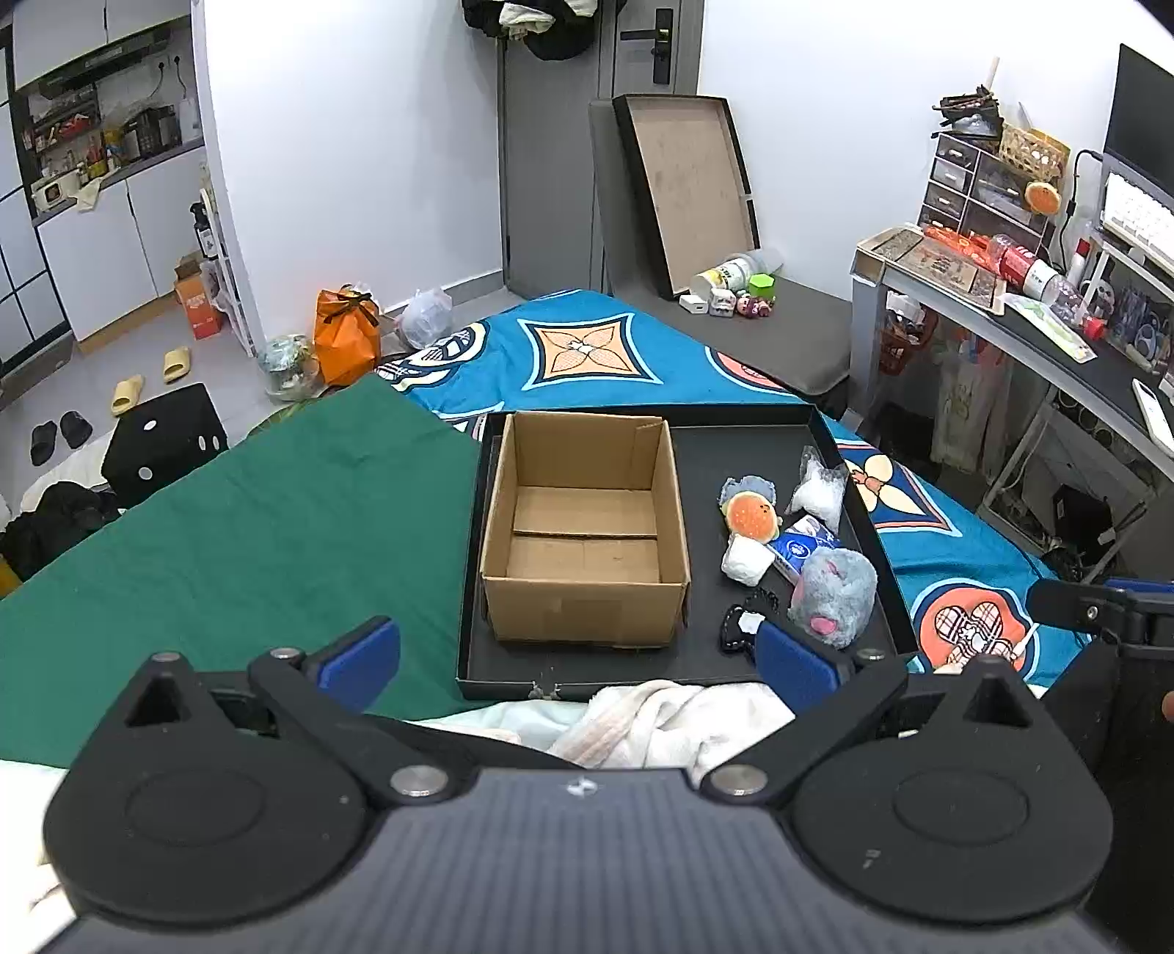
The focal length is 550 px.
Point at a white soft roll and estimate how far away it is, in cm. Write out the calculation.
Location: (745, 561)
Endpoints: (738, 582), (756, 540)
Apparent span = √((756 − 738)² + (582 − 540)²) = 46 px
True span ≈ 4.4 cm
Depth = focal length × true span / apparent span = 550 × 4.4 / 46 = 52.6 cm
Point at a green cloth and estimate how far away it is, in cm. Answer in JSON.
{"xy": [257, 529], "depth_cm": 55.2}
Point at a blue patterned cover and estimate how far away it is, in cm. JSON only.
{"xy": [587, 352], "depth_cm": 79.2}
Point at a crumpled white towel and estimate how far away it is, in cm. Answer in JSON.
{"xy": [660, 722], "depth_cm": 36.9}
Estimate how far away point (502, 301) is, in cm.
192.9
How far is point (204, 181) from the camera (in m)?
1.256
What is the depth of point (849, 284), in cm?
102.5
